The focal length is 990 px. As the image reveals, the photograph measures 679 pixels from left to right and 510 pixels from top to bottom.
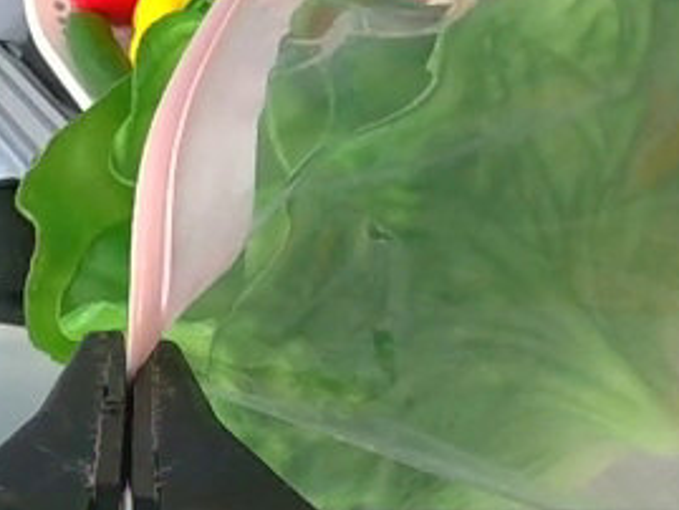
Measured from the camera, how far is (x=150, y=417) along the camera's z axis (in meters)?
0.103

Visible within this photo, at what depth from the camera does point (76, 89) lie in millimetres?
600

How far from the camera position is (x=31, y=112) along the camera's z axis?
2.690 ft

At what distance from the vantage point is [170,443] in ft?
0.313
